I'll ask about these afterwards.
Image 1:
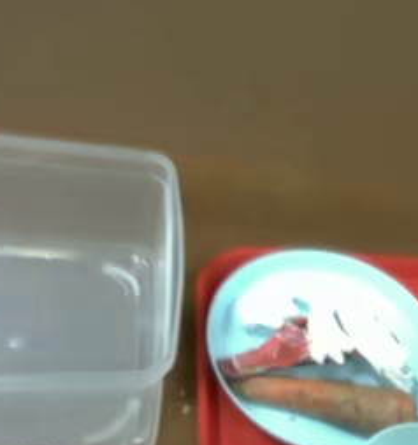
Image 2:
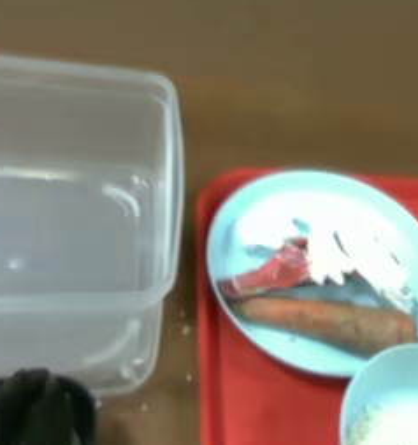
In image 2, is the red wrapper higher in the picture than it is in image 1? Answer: Yes
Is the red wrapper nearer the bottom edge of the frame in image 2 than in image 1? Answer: No
